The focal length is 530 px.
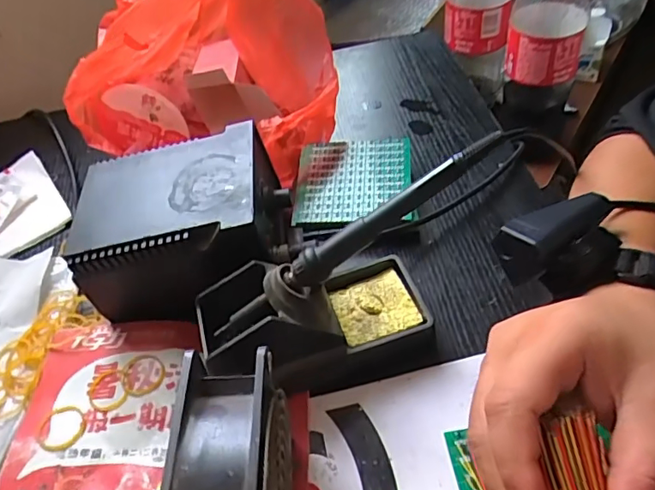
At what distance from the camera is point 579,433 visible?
0.21 m

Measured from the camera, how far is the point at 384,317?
37.4cm

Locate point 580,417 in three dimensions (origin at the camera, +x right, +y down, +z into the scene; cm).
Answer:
(10.2, 7.0, 21.4)

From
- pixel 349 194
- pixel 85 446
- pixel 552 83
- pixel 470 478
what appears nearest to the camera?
pixel 470 478

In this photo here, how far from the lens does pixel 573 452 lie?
0.21 m

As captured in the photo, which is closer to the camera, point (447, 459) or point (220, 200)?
point (447, 459)

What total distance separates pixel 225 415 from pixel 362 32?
933mm

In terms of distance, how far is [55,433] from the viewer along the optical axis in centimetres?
36.1

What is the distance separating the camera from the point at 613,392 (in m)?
0.22

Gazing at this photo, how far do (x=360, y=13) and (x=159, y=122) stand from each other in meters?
0.65

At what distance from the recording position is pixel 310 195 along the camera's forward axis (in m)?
0.46

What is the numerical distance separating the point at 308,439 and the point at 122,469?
12.1 cm

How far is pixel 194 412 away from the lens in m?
0.24

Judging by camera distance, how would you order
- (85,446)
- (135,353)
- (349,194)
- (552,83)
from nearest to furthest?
(85,446) → (135,353) → (349,194) → (552,83)

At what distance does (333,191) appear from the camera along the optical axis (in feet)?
1.50

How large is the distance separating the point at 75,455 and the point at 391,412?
0.21m

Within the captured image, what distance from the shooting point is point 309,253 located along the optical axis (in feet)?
1.08

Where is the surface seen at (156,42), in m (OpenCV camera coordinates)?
(-0.167, -0.198, 0.520)

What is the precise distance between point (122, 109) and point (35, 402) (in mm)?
270

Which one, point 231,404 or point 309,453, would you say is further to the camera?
point 309,453

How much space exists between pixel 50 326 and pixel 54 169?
20.9 centimetres

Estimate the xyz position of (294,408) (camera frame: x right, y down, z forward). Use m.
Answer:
(-0.022, 0.110, 0.357)

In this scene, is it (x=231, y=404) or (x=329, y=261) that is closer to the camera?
(x=231, y=404)
